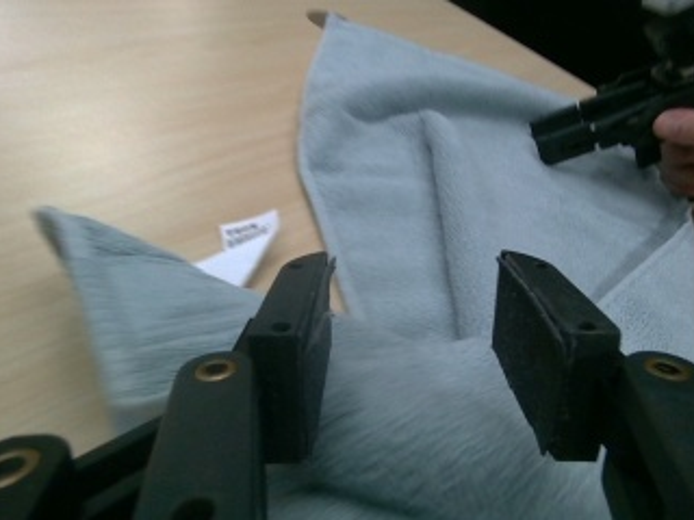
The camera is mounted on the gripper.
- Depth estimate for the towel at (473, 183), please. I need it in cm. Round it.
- 30 cm
